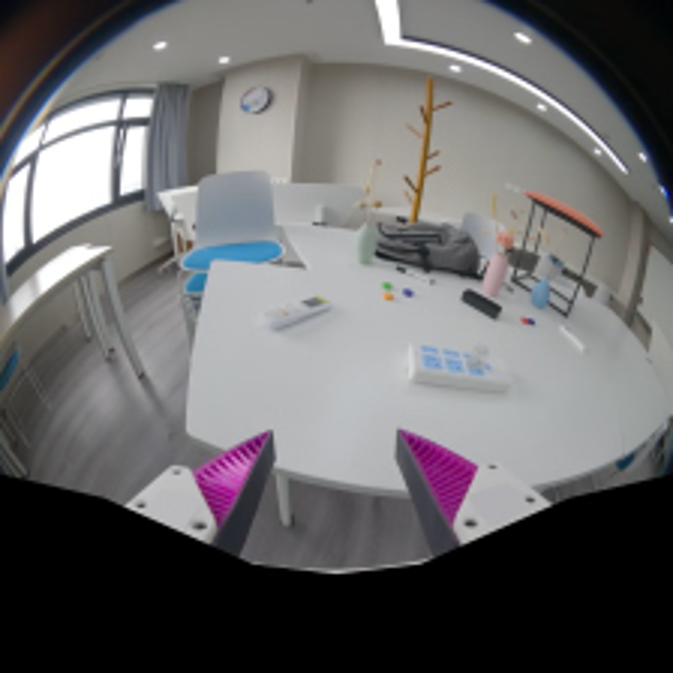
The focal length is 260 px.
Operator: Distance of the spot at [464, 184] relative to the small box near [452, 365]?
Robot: 287.2 cm
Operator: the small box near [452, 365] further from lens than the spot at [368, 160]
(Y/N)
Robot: N
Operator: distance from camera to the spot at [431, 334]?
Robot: 58.7 cm
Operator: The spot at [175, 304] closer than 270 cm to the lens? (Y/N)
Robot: Y
